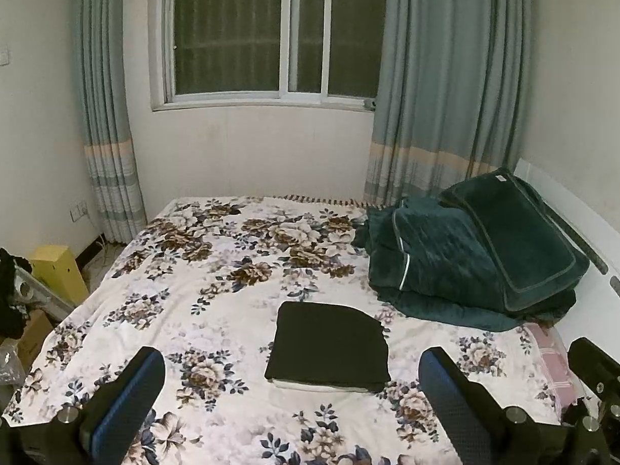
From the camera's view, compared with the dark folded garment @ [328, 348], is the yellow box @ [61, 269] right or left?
left
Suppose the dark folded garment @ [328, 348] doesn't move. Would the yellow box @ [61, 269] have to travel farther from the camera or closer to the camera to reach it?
closer
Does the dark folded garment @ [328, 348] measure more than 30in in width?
Nope
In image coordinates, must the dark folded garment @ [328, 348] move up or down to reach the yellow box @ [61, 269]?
up
